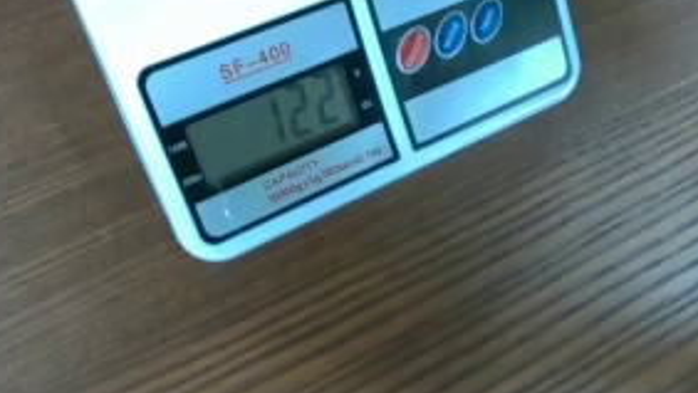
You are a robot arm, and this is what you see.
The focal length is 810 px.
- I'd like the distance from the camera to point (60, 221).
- about 24.3 cm
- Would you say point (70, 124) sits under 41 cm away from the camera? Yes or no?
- yes
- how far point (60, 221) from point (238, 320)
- about 6.3 cm
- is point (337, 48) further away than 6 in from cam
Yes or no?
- yes
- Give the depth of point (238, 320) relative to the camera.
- about 26.4 cm
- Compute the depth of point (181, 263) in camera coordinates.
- about 25.6 cm
